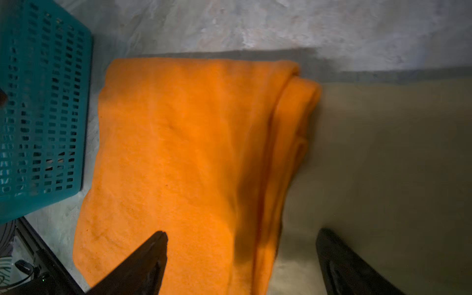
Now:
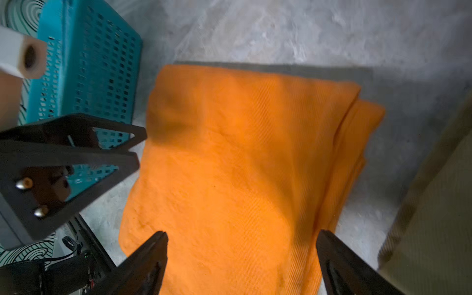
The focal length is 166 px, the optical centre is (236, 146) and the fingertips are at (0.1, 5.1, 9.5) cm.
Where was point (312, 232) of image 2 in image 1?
[260, 223]
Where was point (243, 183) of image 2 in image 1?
[195, 178]
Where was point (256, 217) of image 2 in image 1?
[209, 214]
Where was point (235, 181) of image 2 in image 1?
[187, 177]
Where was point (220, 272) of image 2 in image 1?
[177, 278]
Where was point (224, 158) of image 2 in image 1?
[175, 154]
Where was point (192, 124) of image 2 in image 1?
[143, 120]
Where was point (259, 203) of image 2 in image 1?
[211, 198]
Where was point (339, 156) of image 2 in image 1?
[276, 138]
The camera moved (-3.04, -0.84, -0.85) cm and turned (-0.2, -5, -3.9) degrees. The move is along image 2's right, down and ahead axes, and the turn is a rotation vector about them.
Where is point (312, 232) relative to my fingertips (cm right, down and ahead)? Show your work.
Same point in image 1: (260, 223)
Lens distortion: small
Without the rotation = (260, 223) rotated by (0.2, 5, 3.9) degrees = (270, 225)
Shift in x = 270 - 312 = -42 px
Pixels from centre = 270 - 236 = 34 px
Depth = (focal length * move right - pixels from centre * move ahead) / shift = (166 * (-3.04) - 34 * (-0.85)) / (-42) = (-504.64 - (-28.9)) / (-42) = -475.74 / (-42) = 11.3 cm
Right of the camera: about 5.2 cm
Down from the camera: about 5.5 cm
From the fingertips = (right, down, depth) - fingertips = (5.2, 5.5, 11.3) - (0.1, 5.1, 9.5) = (5.1, 0.4, 1.8) cm
Between the fingers? no
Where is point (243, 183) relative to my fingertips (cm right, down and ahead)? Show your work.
Same point in image 1: (195, 178)
Lens distortion: small
Without the rotation = (195, 178) rotated by (0.2, 5, 3.9) degrees = (208, 175)
Shift in x = 208 - 243 = -35 px
Pixels from centre = 208 - 236 = -28 px
Depth = (focal length * move right - pixels from centre * move ahead) / shift = (166 * (-3.04) - (-28) * (-0.85)) / (-35) = (-504.64 - 23.8) / (-35) = -528.44 / (-35) = 15.1 cm
Right of the camera: about 0.7 cm
Down from the camera: about 3.1 cm
From the fingertips = (right, down, depth) - fingertips = (0.7, 3.1, 15.1) - (0.1, 5.1, 9.5) = (0.6, -2.0, 5.6) cm
Between the fingers? no
